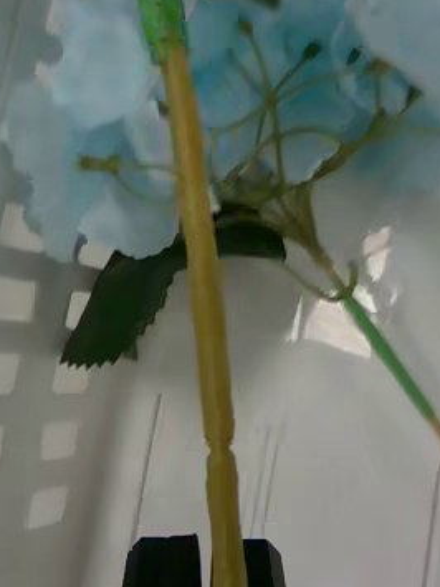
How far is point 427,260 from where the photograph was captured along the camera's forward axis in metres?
0.234

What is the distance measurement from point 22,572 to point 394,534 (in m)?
0.135

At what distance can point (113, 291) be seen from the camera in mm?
215

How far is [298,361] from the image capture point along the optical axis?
0.250 meters

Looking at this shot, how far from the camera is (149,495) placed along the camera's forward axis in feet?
0.881

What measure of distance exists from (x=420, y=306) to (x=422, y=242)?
0.023 metres

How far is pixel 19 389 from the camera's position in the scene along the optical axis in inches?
9.18

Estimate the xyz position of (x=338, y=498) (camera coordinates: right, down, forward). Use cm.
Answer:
(4.2, 7.3, 23.9)

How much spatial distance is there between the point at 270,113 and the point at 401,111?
43 mm

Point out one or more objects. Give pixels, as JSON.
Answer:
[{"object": "blue flower", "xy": [169, 37]}]

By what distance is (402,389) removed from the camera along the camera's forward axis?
23.3 centimetres

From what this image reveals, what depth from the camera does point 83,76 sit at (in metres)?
0.181

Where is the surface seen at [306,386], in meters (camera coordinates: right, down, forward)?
(0.032, 0.034, 0.248)

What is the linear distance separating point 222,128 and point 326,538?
14.9 cm

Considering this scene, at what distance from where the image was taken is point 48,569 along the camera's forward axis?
258mm

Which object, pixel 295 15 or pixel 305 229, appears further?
pixel 305 229

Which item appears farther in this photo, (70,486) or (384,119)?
(70,486)
